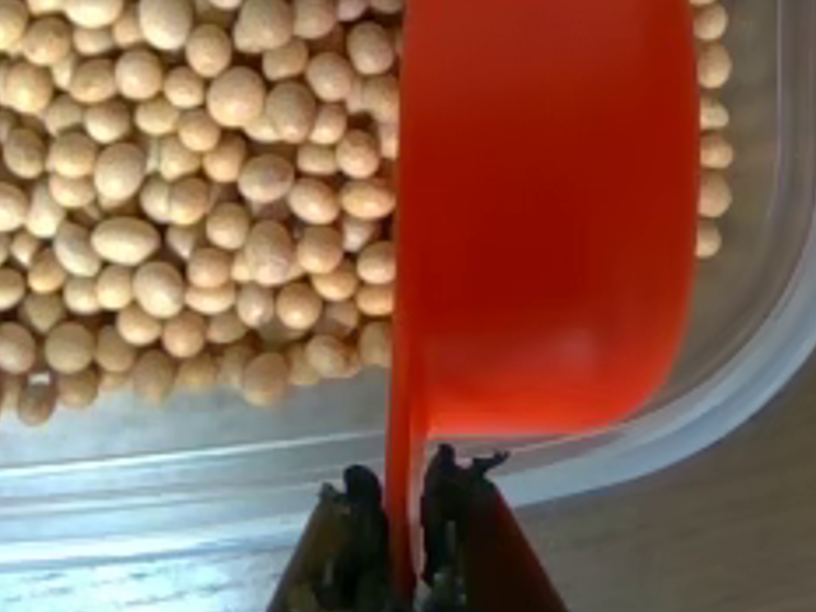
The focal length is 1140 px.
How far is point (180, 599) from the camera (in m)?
0.230
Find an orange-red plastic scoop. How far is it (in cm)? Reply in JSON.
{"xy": [544, 239], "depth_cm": 9.7}
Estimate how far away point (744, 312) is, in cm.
15.0
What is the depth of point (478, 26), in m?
0.100
